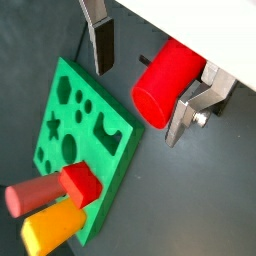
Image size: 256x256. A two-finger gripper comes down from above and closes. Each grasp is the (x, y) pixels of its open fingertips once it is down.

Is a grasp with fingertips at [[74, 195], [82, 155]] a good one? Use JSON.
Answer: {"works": true}

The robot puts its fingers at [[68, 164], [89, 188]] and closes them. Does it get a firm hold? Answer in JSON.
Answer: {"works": false, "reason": "finger_hits_object"}

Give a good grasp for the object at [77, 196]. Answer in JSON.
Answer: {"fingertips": [[70, 162], [96, 207]]}

